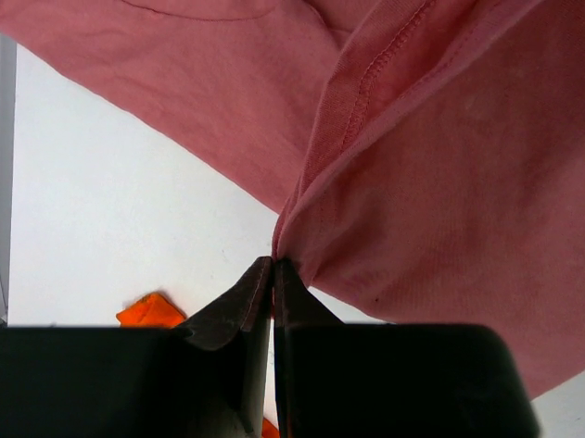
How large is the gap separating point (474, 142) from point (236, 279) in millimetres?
172

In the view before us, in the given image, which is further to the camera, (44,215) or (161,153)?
(44,215)

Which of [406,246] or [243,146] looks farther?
[243,146]

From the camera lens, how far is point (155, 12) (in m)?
0.196

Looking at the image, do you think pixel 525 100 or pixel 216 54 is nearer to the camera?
pixel 525 100

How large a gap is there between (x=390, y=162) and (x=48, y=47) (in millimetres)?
231

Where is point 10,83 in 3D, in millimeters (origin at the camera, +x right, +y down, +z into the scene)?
(-222, -107, 282)

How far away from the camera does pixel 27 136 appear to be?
11.62 inches

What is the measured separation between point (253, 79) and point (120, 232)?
0.177 m

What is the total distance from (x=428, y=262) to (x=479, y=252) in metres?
0.023

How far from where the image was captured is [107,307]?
1.104ft

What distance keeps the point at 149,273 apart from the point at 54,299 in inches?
6.40

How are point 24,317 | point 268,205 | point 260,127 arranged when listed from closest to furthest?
point 260,127
point 268,205
point 24,317

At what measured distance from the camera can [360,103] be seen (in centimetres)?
14.4

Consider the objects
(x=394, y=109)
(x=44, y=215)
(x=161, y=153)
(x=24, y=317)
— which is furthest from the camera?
(x=24, y=317)

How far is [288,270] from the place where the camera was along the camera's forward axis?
0.419 feet

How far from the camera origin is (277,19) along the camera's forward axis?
0.560 feet

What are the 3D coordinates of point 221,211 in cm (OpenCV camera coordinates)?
(-4.7, -0.5, 23.9)

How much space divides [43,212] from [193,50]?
0.765 feet

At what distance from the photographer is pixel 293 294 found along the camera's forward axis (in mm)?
103

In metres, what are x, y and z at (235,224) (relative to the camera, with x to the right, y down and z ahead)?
(-0.037, 0.004, 0.238)

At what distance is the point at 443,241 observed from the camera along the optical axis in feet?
0.558

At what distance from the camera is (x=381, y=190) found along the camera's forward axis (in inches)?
6.50
